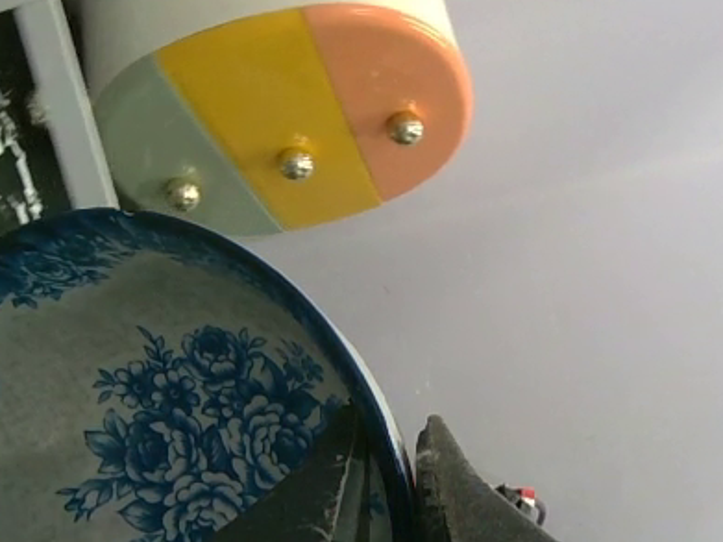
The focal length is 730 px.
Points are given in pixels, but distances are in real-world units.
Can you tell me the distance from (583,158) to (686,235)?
0.12m

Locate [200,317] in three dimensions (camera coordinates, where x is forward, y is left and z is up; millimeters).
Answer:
(153, 33, -10)

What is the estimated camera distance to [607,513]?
0.68 meters

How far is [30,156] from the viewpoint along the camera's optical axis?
430 mm

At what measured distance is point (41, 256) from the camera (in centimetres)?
14.3

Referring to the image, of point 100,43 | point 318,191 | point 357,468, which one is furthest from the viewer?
point 318,191

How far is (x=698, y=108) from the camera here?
2.151 ft

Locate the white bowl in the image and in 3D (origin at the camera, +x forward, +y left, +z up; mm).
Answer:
(104, 385), at (162, 57, -25)

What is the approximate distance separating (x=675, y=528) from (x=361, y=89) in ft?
1.72

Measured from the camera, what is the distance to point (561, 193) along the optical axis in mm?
672

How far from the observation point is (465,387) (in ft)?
2.27

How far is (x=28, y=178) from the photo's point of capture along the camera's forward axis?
421 millimetres

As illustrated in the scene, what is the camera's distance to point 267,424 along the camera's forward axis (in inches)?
6.06

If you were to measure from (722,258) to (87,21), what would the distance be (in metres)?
0.56

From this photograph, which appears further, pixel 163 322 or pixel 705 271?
pixel 705 271

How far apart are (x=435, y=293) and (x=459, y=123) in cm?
23.2

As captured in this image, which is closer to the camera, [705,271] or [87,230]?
[87,230]

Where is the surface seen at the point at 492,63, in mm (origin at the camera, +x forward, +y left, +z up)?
(670, -120, 187)
